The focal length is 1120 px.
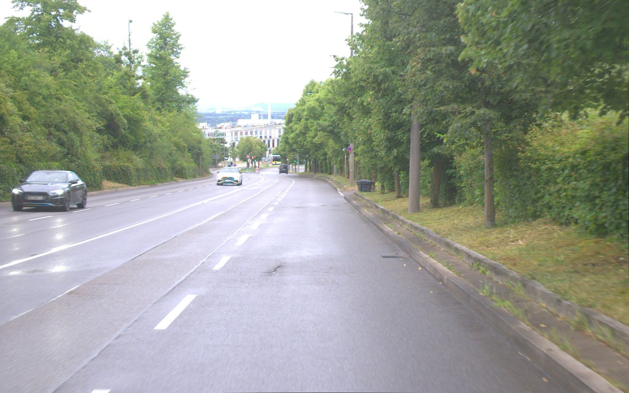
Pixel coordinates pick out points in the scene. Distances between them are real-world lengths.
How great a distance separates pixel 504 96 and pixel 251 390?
1324 centimetres

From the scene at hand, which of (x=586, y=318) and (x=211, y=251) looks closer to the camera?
(x=586, y=318)

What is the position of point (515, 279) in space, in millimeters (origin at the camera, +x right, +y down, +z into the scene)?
(2372, 1011, 13093)

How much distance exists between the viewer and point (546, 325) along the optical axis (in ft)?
33.3

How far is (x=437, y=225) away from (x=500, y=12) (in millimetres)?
13115

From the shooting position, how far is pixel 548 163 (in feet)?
60.0

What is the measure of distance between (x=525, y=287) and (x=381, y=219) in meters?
20.8

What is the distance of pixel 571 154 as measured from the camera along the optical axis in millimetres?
16151

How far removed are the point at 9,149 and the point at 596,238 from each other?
31058mm

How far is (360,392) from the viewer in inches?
308

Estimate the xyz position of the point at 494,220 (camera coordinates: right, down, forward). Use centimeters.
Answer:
(341, 53, 2098)

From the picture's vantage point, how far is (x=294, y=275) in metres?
16.3

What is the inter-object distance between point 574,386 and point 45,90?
48.4 metres

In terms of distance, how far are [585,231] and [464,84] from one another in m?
4.46

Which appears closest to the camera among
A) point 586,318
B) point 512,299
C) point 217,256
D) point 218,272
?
point 586,318

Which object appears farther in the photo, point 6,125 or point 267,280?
point 6,125

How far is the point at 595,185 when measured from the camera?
50.8ft

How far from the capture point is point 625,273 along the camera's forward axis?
455 inches

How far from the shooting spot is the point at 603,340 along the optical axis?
351 inches

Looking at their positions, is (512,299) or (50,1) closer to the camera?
(512,299)

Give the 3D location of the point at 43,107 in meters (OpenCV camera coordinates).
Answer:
(-12.27, -3.85, 51.30)

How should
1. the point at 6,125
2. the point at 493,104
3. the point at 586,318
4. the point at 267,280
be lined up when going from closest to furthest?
1. the point at 586,318
2. the point at 267,280
3. the point at 493,104
4. the point at 6,125

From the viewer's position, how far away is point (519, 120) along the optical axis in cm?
2165
